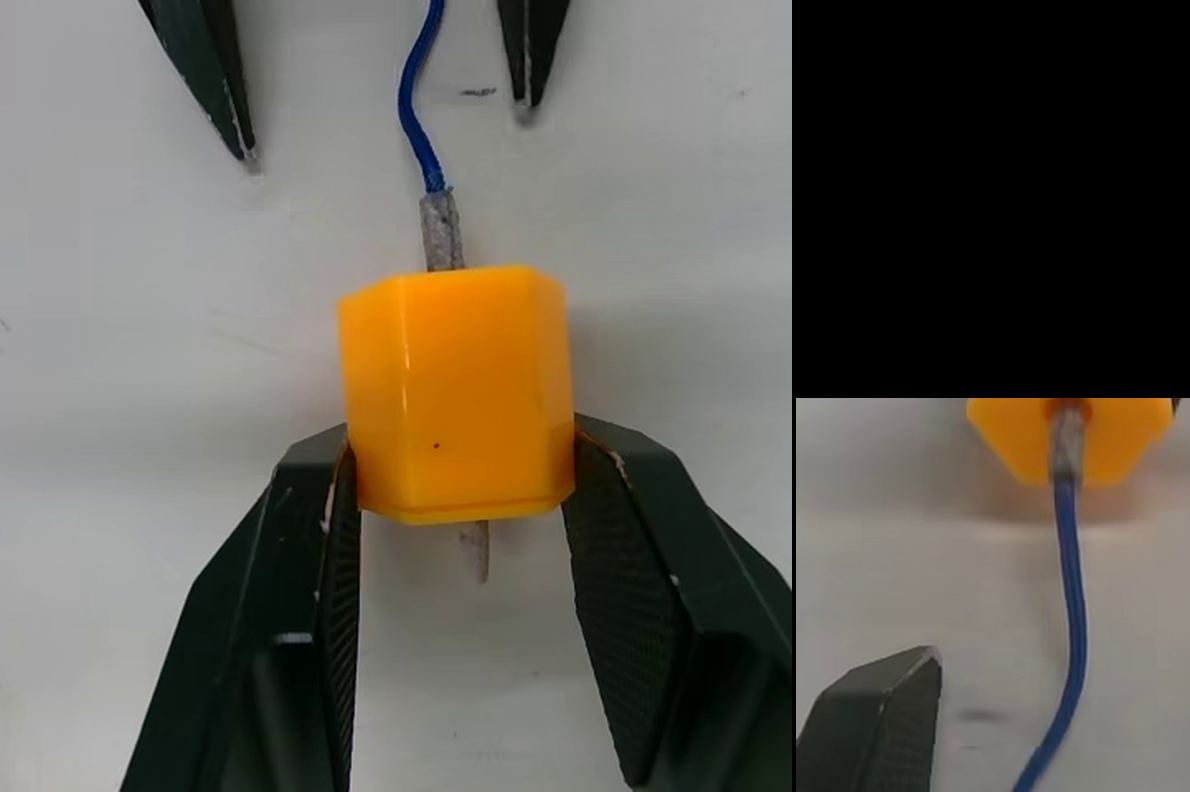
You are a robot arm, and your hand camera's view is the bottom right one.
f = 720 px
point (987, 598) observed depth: 5 in
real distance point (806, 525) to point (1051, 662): 2 in
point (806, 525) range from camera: 5 in
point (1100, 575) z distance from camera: 5 in
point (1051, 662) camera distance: 4 in
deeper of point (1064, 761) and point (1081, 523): point (1081, 523)
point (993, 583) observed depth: 5 in
